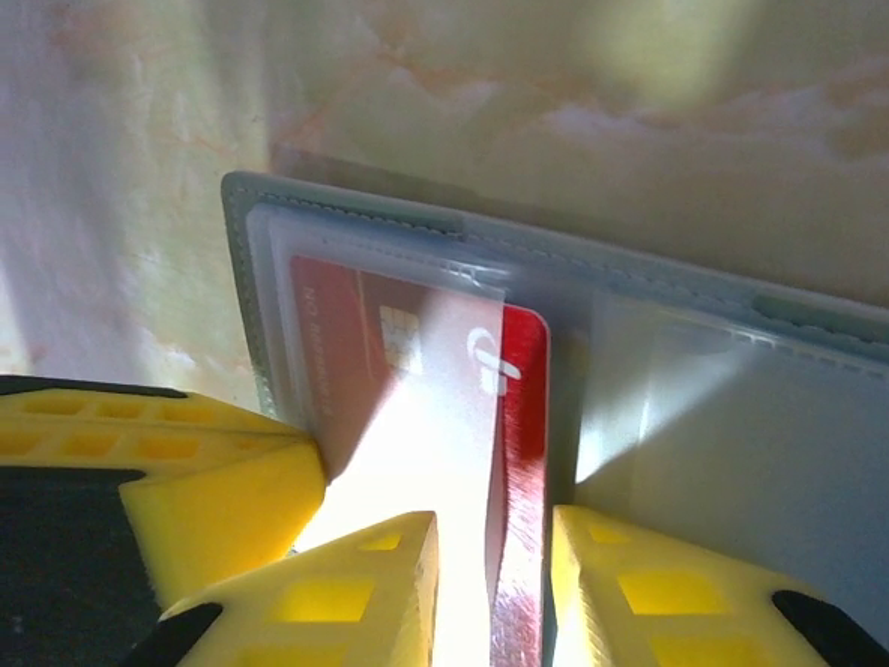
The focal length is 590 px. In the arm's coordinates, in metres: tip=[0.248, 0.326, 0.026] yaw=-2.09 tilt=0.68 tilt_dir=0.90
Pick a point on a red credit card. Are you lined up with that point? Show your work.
Red credit card: at (521, 383)
Spot straight below the gripper: (519, 514)
Error right in the image: about 0.000 m
Error up in the image: about 0.026 m
Image right, in the arm's axes = (cos(yaw), sin(yaw)) = (cos(-2.09), sin(-2.09)) = (-0.496, -0.868)
Image up, in the arm's axes = (-sin(yaw), cos(yaw)) = (0.868, -0.496)
Move = error right * image right + error up * image up = 0.000 * (-0.496, -0.868) + 0.026 * (0.868, -0.496) = (0.023, -0.013) m
Target = tip + move = (0.248, 0.326) + (0.023, -0.013) = (0.271, 0.313) m
Length of the move = sqrt(0.023^2 + (-0.013)^2) = 0.026 m
Lined up (within 0.02 m)? 0.026 >= 0.02, so no
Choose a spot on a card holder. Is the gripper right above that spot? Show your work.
Card holder: at (781, 397)
Spot straight below the gripper: (519, 514)
Error right in the image: about 0.035 m
Error up in the image: about 0.032 m
Image right, in the arm's axes = (cos(yaw), sin(yaw)) = (cos(-2.09), sin(-2.09)) = (-0.496, -0.868)
Image up, in the arm's axes = (-sin(yaw), cos(yaw)) = (0.868, -0.496)
Move = error right * image right + error up * image up = 0.035 * (-0.496, -0.868) + 0.032 * (0.868, -0.496) = (0.010, -0.046) m
Target = tip + move = (0.248, 0.326) + (0.010, -0.046) = (0.258, 0.280) m
Length of the move = sqrt(0.010^2 + (-0.046)^2) = 0.047 m
Lined up (within 0.02 m)? 0.047 >= 0.02, so no
